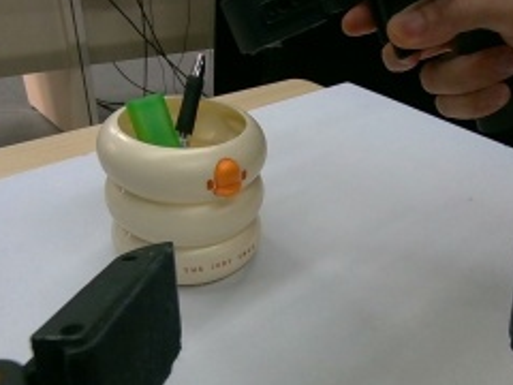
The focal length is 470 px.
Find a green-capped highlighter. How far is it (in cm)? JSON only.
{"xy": [148, 110], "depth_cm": 28.6}
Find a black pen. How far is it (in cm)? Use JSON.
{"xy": [195, 90], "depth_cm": 29.1}
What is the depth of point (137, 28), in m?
1.729
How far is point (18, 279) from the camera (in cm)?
29.7
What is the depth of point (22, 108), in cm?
199.3
